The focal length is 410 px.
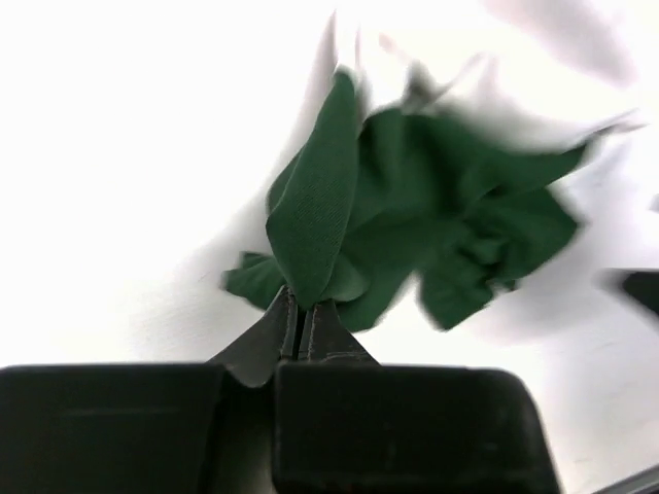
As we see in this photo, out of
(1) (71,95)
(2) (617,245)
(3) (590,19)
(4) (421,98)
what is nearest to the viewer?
(1) (71,95)

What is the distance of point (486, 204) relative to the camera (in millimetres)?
301

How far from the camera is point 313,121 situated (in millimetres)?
289

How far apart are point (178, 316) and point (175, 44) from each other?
0.596 ft

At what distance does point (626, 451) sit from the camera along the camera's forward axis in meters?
0.418

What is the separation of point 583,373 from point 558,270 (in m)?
0.111

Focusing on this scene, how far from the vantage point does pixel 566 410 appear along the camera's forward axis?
39.0 centimetres

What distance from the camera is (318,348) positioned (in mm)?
87

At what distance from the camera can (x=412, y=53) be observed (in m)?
0.283

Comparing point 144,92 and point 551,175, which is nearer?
point 144,92

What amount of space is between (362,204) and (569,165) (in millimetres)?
181

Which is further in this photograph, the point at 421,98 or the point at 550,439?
the point at 550,439

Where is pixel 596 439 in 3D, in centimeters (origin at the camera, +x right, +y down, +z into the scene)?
(27.9, 19.2, 40.5)

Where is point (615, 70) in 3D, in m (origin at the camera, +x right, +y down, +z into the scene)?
(0.246, -0.151, 0.335)

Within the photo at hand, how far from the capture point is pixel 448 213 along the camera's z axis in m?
0.298

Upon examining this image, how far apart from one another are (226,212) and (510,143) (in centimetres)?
21.7

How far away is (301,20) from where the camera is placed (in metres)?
0.278
